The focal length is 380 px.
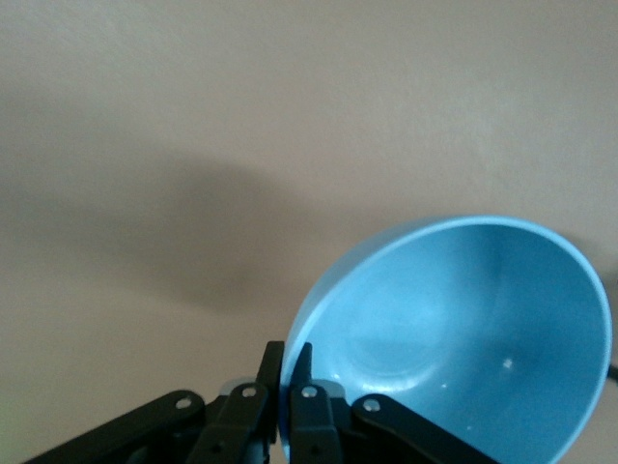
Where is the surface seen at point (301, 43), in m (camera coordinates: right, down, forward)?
(-0.008, -0.158, 0.305)

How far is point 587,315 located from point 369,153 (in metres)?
0.224

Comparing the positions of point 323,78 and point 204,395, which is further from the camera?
point 204,395

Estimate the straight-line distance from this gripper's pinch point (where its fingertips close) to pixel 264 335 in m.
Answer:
0.224

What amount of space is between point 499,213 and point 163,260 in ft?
1.074

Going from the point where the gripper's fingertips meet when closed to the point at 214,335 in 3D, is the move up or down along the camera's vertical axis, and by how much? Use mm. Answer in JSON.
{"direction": "down", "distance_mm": 38}

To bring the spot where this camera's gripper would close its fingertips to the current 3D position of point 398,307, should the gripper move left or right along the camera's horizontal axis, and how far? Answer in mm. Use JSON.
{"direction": "right", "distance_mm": 52}

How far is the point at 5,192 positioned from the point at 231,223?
0.622ft

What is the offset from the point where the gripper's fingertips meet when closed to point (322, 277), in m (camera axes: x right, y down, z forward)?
(0.014, -0.046, -0.020)

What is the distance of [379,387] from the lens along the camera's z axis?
18.6cm

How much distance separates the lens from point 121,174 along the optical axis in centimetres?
31.9

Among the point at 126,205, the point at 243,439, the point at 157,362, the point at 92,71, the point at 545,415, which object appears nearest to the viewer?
the point at 243,439

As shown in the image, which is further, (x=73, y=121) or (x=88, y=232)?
(x=88, y=232)

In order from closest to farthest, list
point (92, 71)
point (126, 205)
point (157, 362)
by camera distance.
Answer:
point (92, 71) → point (126, 205) → point (157, 362)

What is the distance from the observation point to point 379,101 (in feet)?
1.067

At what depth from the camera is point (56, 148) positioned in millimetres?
308

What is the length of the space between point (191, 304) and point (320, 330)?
8.94 inches

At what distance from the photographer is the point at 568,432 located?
154 millimetres

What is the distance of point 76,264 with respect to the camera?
338mm

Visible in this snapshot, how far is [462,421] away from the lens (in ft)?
0.587

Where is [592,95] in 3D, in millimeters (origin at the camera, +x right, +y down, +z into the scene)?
(260, -131, 344)

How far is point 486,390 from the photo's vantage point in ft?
0.589

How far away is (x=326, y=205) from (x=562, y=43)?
25.2 cm

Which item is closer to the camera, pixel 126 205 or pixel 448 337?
pixel 448 337

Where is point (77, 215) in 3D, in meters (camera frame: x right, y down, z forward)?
(-0.205, -0.018, 0.326)

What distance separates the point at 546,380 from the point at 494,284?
0.152ft

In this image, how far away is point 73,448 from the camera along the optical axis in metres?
0.091
